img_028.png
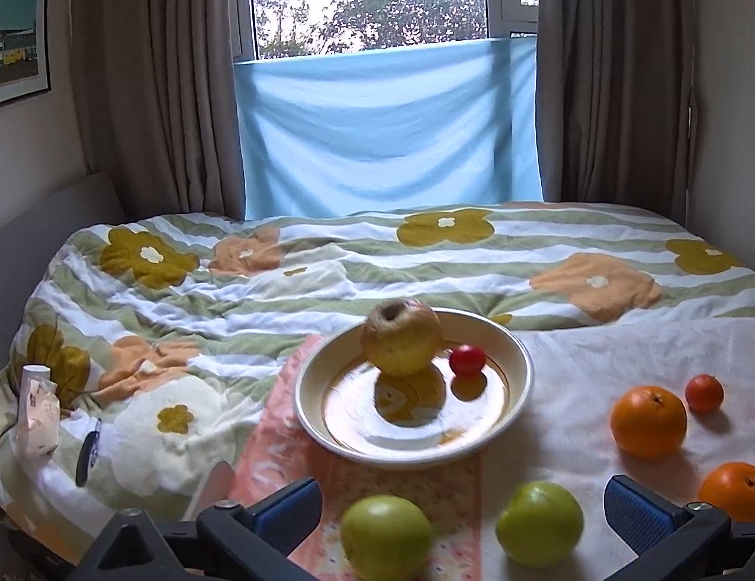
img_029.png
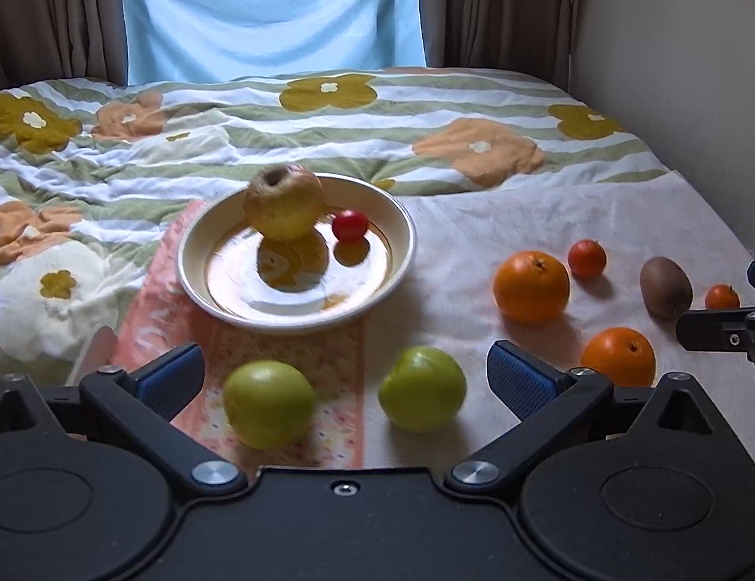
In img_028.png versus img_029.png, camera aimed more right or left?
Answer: left
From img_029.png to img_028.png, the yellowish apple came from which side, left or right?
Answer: left
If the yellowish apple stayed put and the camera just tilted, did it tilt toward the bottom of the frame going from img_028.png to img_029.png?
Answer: yes
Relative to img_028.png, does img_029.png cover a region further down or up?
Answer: down
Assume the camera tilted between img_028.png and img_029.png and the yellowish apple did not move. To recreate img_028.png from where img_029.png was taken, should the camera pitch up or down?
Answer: up
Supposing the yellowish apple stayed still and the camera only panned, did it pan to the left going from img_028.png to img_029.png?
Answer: no
